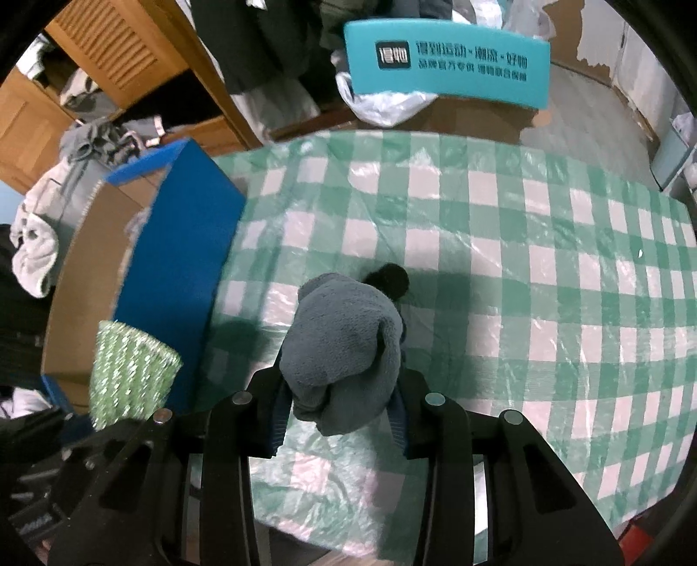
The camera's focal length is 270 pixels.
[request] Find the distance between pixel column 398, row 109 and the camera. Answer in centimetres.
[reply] 36.3 cm
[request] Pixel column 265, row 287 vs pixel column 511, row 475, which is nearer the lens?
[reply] pixel column 511, row 475
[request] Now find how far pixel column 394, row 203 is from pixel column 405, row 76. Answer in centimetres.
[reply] 27.3 cm
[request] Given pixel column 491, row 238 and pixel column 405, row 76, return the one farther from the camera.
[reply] pixel column 405, row 76
